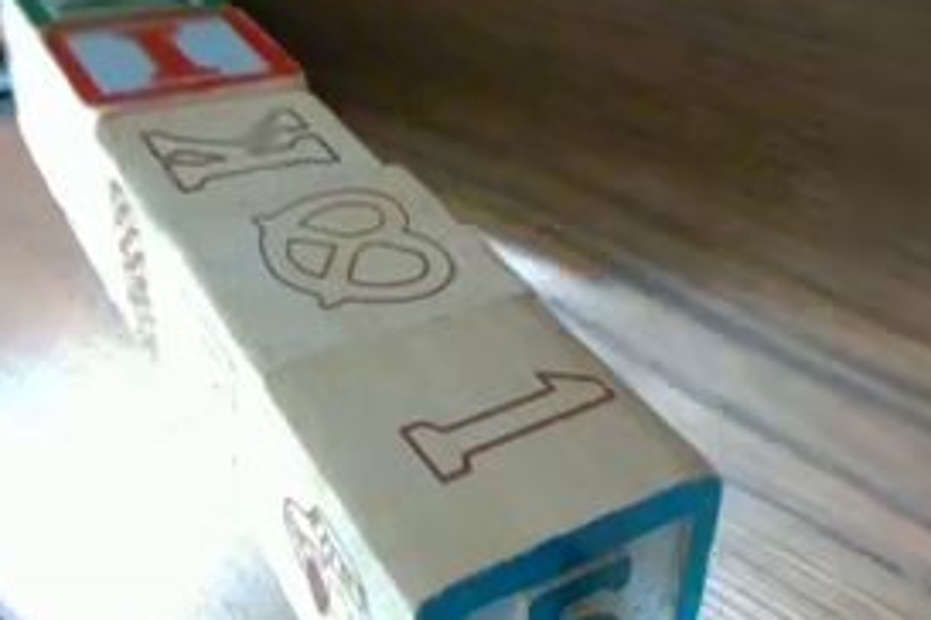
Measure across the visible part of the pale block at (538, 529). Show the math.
Physical size ≈ 2.9 cm
Edges: (382, 580), (709, 474)
Size in the image = √((709 − 382)² + (580 − 474)²) = 344 px
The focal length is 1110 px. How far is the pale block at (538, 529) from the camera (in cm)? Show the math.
Distance = focal length × physical size / size in the image = 1110 × 2.9 / 344 = 9.4 cm
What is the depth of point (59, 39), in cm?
15.9
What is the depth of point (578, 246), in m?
0.148
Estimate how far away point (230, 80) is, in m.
0.154
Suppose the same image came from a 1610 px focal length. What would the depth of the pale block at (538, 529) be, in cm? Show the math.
Distance = focal length × physical size / size in the image = 1610 × 2.9 / 344 = 13.6 cm
